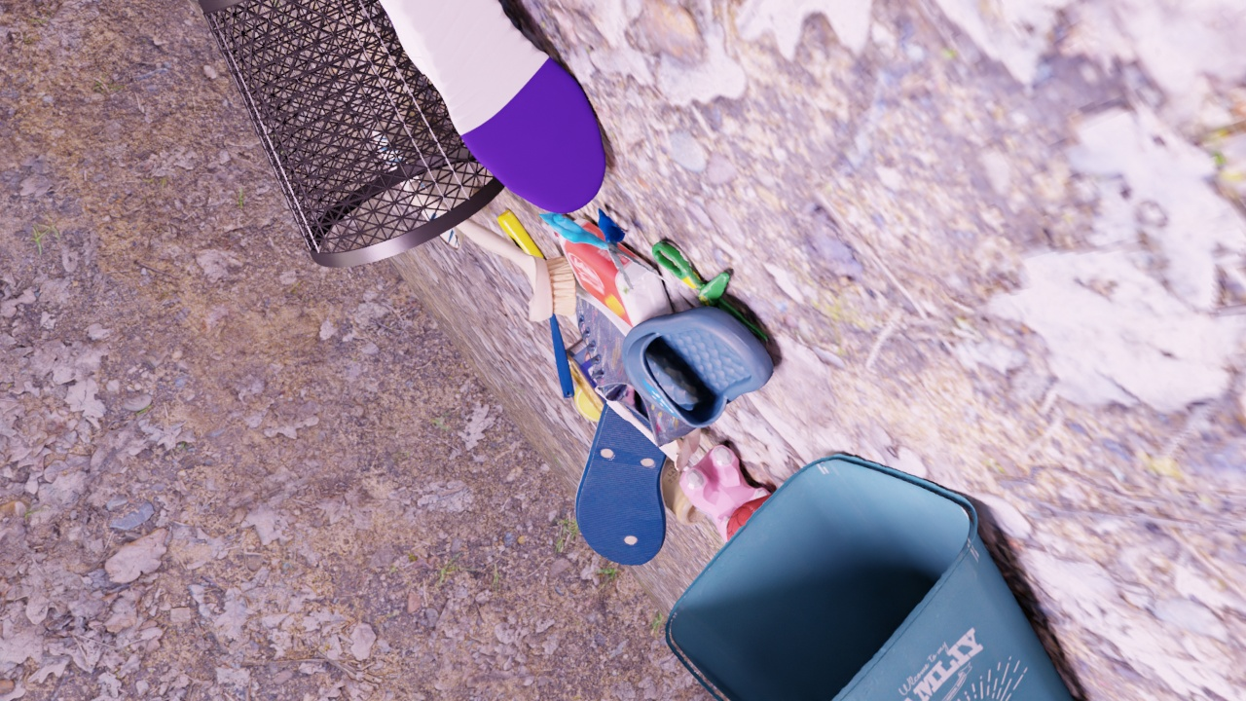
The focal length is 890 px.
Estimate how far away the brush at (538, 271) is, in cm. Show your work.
Opposite edges: (471, 203), (573, 318)
Real span across the line of sight ≈ 16.0 cm
Span in pixels = √((573 - 471)² + (318 - 203)²) = 154 px
Depth = focal length × real span / span in pixels = 890 × 16.0 / 154 = 92.5 cm
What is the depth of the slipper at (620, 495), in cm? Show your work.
Opposite edges: (642, 433), (604, 557)
Real span across the line of sight ≈ 15.7 cm
Span in pixels = √((642 - 604)² + (557 - 433)²) = 130 px
Depth = focal length × real span / span in pixels = 890 × 15.7 / 130 = 107.5 cm
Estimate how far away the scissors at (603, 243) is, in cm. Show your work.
Opposite edges: (542, 213), (632, 289)
Real span across the line of sight ≈ 9.4 cm
Span in pixels = √((632 - 542)² + (289 - 213)²) = 118 px
Depth = focal length × real span / span in pixels = 890 × 9.4 / 118 = 70.9 cm
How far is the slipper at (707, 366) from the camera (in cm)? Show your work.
Opposite edges: (636, 393), (756, 336)
Real span across the line of sight ≈ 10.8 cm
Span in pixels = √((756 - 636)² + (393 - 336)²) = 133 px
Depth = focal length × real span / span in pixels = 890 × 10.8 / 133 = 72.3 cm
